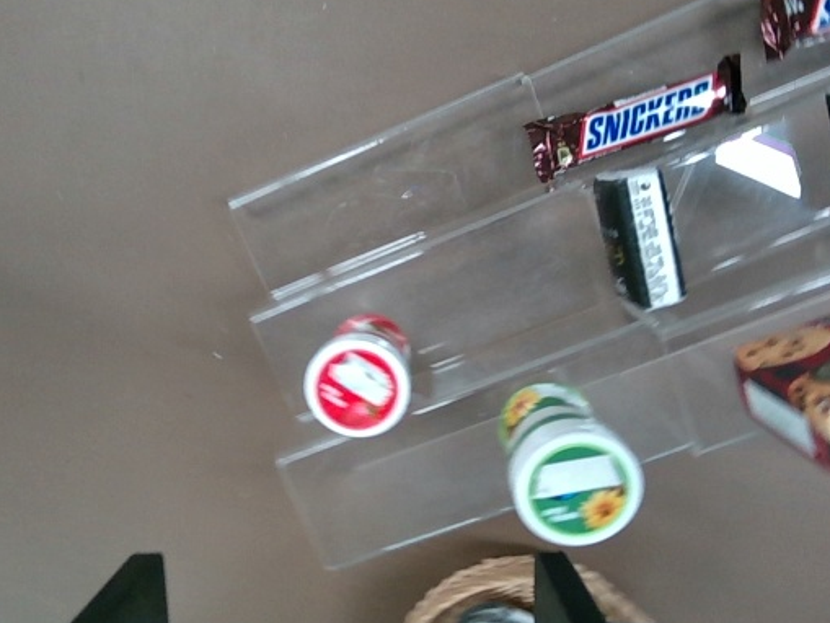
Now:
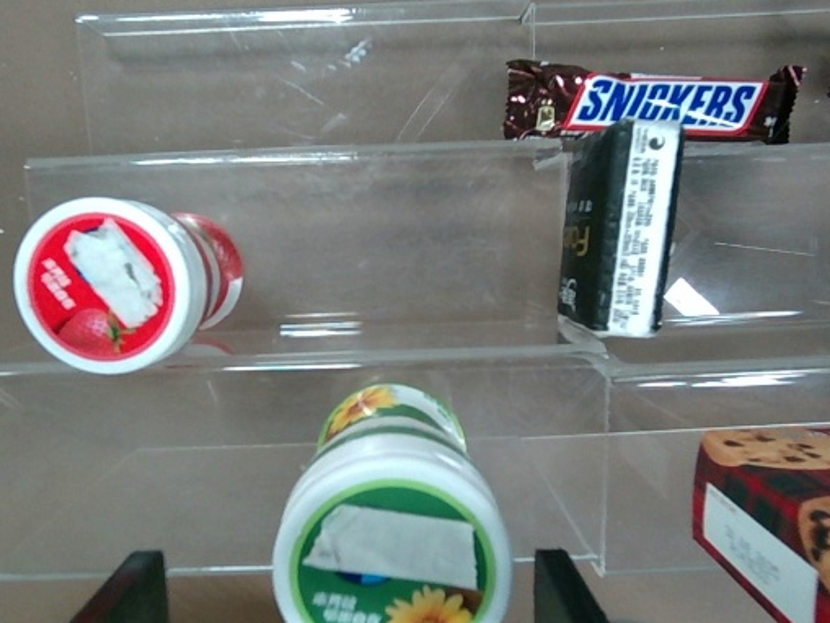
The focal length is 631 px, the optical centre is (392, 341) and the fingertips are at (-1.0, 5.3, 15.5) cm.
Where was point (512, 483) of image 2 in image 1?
[625, 417]
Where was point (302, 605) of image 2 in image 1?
[539, 518]
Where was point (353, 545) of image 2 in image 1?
[554, 483]
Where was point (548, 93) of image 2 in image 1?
[561, 138]
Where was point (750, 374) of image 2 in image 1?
[754, 304]
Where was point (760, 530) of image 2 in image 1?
[777, 403]
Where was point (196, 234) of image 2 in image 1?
[377, 331]
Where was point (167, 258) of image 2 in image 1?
[386, 361]
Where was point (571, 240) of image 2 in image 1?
[611, 253]
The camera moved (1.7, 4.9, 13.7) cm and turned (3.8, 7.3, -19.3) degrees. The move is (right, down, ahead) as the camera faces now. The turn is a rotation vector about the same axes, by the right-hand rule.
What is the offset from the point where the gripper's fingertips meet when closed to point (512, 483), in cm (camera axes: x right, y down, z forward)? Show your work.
Same point in image 1: (625, 417)
Lens distortion: small
Without the rotation = (625, 417) rotated by (-3.8, -7.3, 19.3) degrees = (498, 514)
Parallax in y = 514 − 483 = 31 px
Pixels from centre = 514 − 341 = 173 px
Depth = (focal length × move down − pixels from centre × move ahead) ÷ parallax = (631 × 4.9 − 173 × 13.7) ÷ 31 = (3091.9 − 2370.1) ÷ 31 = 721.8 ÷ 31 = 23.3 cm
Right of the camera = (x − centre x) × depth ÷ focal length = (512 − 392) × 23.3 ÷ 631 = 4.4 cm
Down from the camera = (y − centre y) × depth ÷ focal length = (483 − 341) × 23.3 ÷ 631 = 5.2 cm
From the fingertips = (right, down, depth) − fingertips = (4.4, 5.2, 23.3) − (-1.0, 5.3, 15.5) = (5.4, -0.1, 7.8) cm
Between the fingers? no
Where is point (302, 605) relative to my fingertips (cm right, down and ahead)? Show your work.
Same point in image 1: (539, 518)
Lens distortion: small
Without the rotation = (539, 518) rotated by (-3.8, -7.3, 19.3) degrees = (386, 586)
Parallax in x = 386 − 302 = 84 px
Pixels from centre = 386 − 392 = -6 px
Depth = (focal length × move right − pixels from centre × move ahead) ÷ parallax = (631 × 1.7 − (-6) × 13.7) ÷ 84 = (1072.7 − (-82.2)) ÷ 84 = 1154.9 ÷ 84 = 13.7 cm
Right of the camera = (x − centre x) × depth ÷ focal length = (302 − 392) × 13.7 ÷ 631 = -2.0 cm
Down from the camera = (y − centre y) × depth ÷ focal length = (605 − 341) × 13.7 ÷ 631 = 5.7 cm
From the fingertips = (right, down, depth) − fingertips = (-2.0, 5.7, 13.7) − (-1.0, 5.3, 15.5) = (-1.0, 0.4, -1.8) cm
Between the fingers? yes
